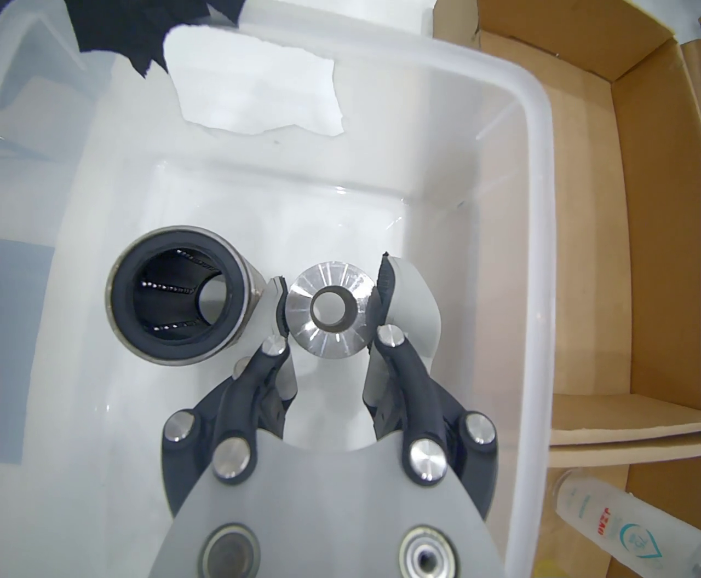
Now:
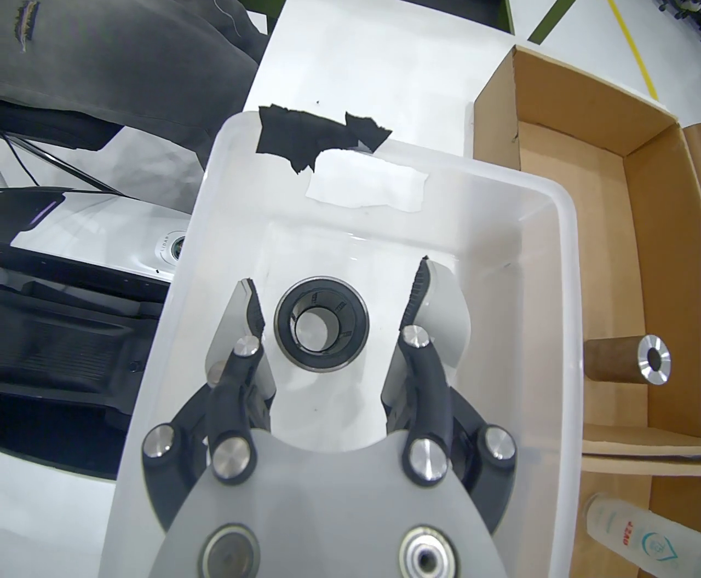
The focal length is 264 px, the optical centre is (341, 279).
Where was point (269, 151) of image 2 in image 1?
[96, 46]
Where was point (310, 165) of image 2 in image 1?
[157, 60]
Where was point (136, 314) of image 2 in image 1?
hidden
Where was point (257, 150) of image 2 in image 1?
[80, 47]
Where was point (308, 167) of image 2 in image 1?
[154, 64]
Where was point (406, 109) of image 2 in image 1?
[345, 14]
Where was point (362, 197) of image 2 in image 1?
[259, 115]
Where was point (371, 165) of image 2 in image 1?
[244, 50]
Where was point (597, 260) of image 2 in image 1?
[578, 204]
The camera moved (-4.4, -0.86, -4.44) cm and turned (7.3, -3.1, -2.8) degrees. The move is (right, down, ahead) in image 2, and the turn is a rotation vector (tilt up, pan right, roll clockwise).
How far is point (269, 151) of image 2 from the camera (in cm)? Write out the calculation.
In image 1: (96, 46)
Lens distortion: too large to triangulate
Estimated depth ≈ 15.2 cm
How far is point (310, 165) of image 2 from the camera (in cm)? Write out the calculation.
In image 1: (157, 60)
Lens distortion: too large to triangulate
Estimated depth ≈ 15.6 cm
